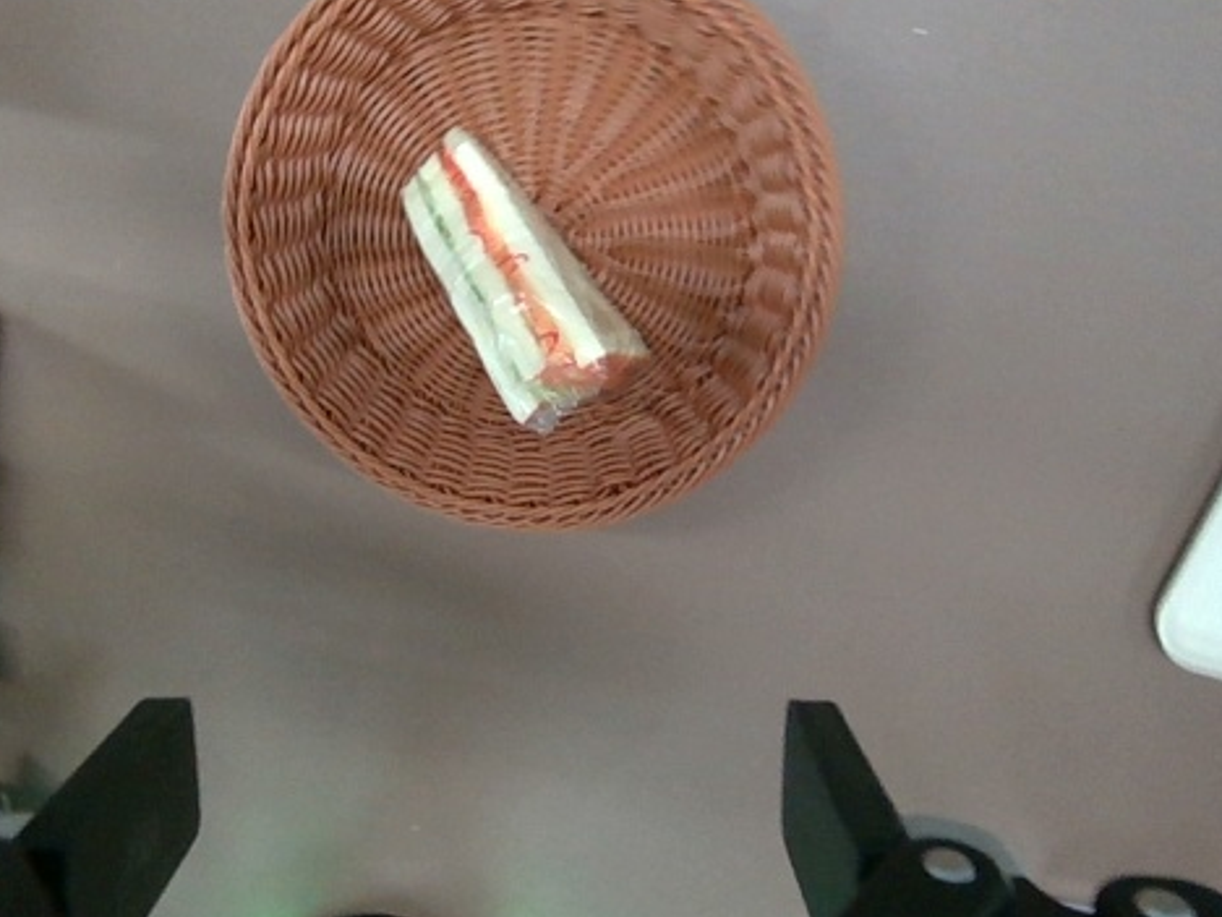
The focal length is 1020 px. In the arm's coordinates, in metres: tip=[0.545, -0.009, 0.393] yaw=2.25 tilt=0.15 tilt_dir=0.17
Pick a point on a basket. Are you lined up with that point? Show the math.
Basket: at (638, 97)
Going straight down, the gripper lands at: (586, 329)
Error right in the picture ≈ 0.020 m
Error up in the picture ≈ 0.092 m
Picture right, in the arm's axes = (cos(yaw), sin(yaw)) = (cos(2.25), sin(2.25)) = (-0.628, 0.778)
Picture up, in the arm's axes = (-sin(yaw), cos(yaw)) = (-0.778, -0.628)
Move = error right × picture right + error up × picture up = 0.020 × (-0.628, 0.778) + 0.092 × (-0.778, -0.628) = (-0.084, -0.042) m
Target = tip + move = (0.545, -0.009) + (-0.084, -0.042) = (0.461, -0.051) m
Length of the move = √((-0.084)² + (-0.042)²) = 0.094 m
Lined up (within 0.02 m)? 0.094 ≥ 0.02, so no
